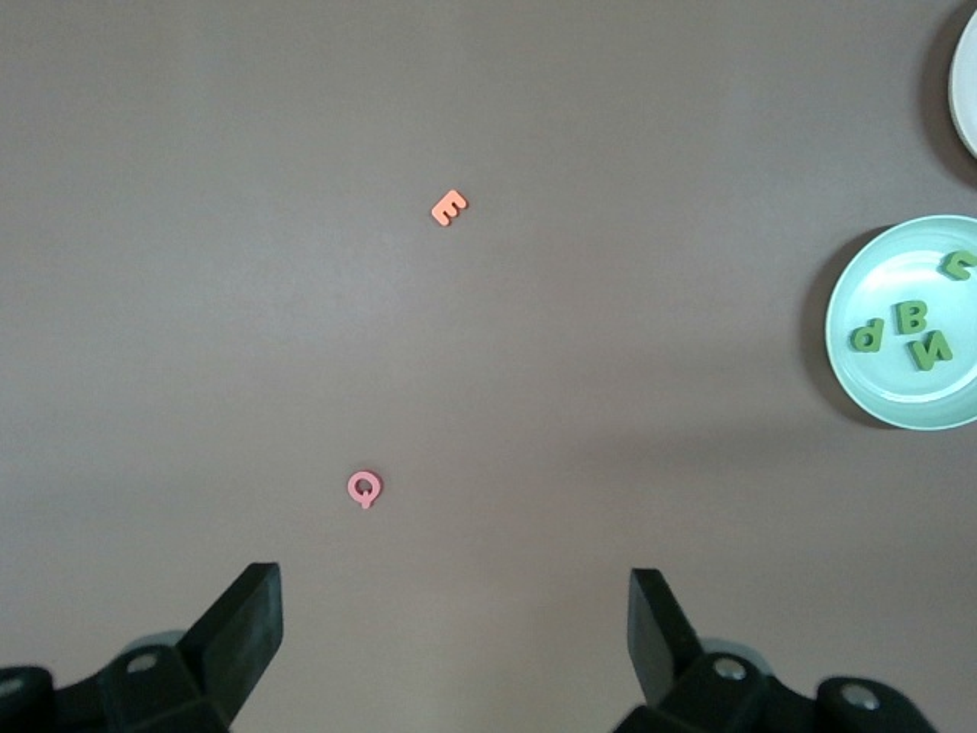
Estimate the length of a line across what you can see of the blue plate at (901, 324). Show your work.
Actual size ~ 18.8 cm
Edge pixels: (901, 225), (901, 426)
Size in the image = 426 - 225 = 201 px
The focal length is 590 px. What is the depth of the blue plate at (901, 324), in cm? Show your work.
Distance = focal length * actual size / size in the image = 590 * 18.8 / 201 = 55.2 cm
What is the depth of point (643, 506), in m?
0.60
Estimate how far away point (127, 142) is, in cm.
58.4
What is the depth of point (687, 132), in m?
0.56
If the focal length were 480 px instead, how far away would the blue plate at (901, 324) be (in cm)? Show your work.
Distance = focal length * actual size / size in the image = 480 * 18.8 / 201 = 44.9 cm
